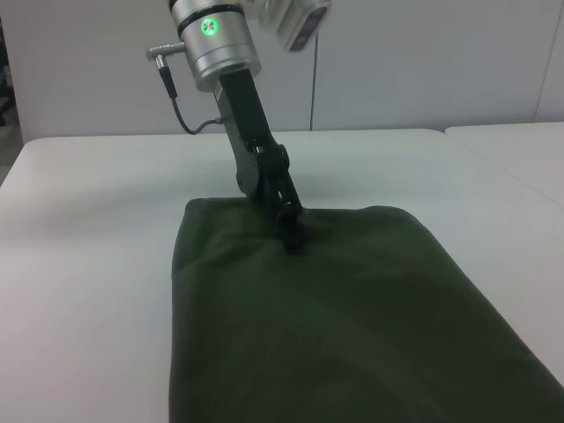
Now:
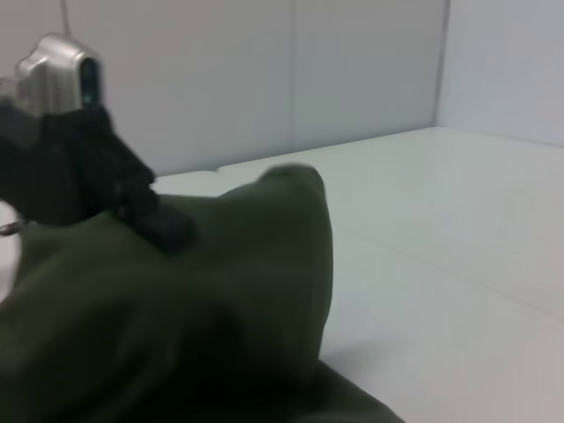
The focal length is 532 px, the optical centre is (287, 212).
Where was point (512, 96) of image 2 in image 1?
out of view
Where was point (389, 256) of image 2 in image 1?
out of view
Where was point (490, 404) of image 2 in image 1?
out of view
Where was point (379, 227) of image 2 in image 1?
out of view
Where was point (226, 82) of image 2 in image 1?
[477, 33]
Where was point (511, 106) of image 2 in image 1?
out of view
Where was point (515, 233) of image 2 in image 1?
out of view
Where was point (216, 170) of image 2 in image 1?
[443, 131]
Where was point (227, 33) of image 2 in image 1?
out of view
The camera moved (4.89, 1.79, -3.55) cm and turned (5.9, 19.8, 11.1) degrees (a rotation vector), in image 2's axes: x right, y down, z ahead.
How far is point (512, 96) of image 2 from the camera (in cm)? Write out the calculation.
Match in image 1: out of view, so can't triangulate
Estimated depth ~ 111.6 cm
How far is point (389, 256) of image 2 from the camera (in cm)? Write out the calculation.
Match in image 1: out of view, so can't triangulate
Estimated depth ~ 58.4 cm
